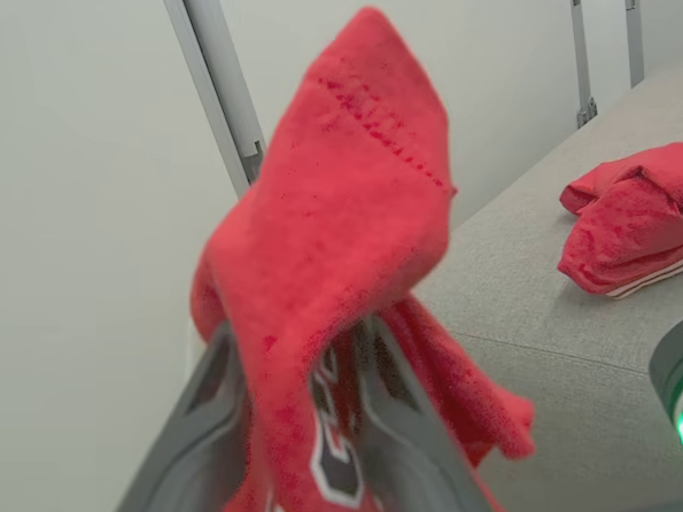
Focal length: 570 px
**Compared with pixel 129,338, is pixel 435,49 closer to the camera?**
no

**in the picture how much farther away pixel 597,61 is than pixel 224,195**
29.7 inches

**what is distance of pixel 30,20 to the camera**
21.7 inches

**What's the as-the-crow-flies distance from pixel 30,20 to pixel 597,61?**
54.0 inches

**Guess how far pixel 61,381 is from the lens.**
23.4 inches

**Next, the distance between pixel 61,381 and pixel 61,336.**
2.0 inches

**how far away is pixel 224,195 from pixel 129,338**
8.6 inches

